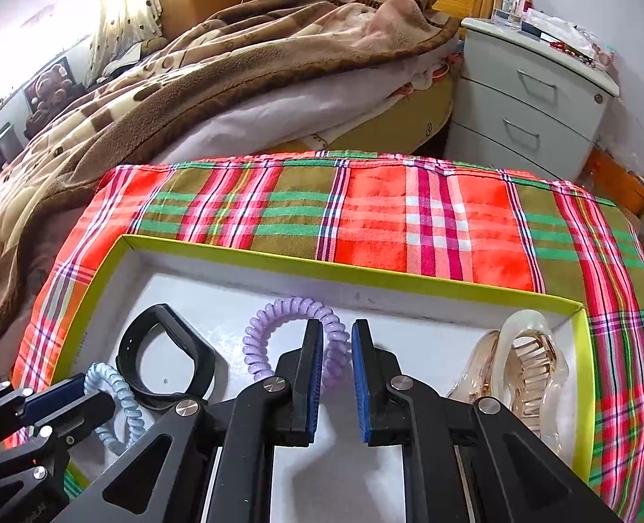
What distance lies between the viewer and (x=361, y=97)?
16.89 inches

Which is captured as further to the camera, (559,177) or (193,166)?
(559,177)

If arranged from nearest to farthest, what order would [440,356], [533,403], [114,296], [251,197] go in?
[533,403] < [440,356] < [114,296] < [251,197]

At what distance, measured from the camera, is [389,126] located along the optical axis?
543 mm

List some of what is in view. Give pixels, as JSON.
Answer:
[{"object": "lilac coil band", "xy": [291, 335]}]

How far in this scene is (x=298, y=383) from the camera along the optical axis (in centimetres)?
8.2

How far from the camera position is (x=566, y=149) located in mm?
443

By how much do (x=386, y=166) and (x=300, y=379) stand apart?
0.167 m

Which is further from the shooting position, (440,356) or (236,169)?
(236,169)

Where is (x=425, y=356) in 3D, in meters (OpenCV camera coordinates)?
(0.050, 0.046, 0.126)

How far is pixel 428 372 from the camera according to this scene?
0.122 meters

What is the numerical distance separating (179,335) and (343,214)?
0.393ft

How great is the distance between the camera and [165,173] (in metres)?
0.232

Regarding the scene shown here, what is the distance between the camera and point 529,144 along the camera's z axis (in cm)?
51.6

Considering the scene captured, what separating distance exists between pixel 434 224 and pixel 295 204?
0.091 m

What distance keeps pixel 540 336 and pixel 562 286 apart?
0.081 metres

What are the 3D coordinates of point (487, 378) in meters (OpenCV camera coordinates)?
(0.064, 0.046, 0.091)

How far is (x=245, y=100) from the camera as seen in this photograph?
1.159 feet
